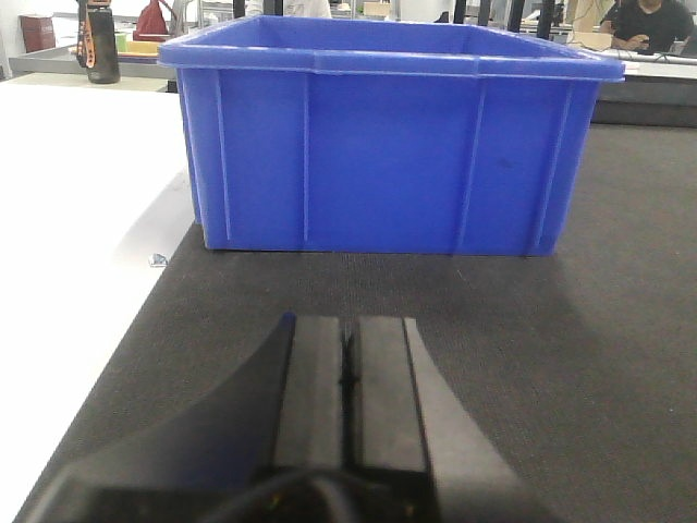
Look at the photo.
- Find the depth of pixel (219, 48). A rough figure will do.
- around 39 cm
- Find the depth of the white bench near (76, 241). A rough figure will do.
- around 53 cm
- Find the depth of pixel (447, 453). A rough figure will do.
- around 7 cm
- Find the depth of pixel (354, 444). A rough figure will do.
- around 8 cm
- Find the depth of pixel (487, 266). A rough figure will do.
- around 47 cm
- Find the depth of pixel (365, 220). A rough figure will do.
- around 46 cm
